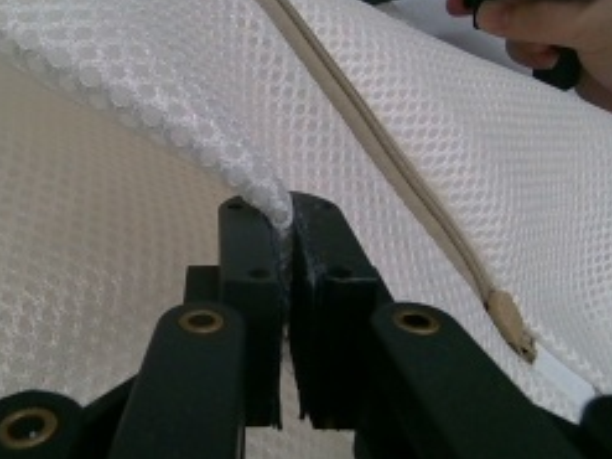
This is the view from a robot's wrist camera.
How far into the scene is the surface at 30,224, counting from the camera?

Roughly 14.5 centimeters

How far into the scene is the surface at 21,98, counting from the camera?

Roughly 15.7 centimeters

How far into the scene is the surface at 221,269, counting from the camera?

Roughly 8.3 centimeters

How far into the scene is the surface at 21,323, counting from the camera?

Roughly 12.6 centimeters

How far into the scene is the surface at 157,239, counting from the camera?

Roughly 15.9 centimeters

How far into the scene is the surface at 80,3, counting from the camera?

Roughly 9.3 centimeters

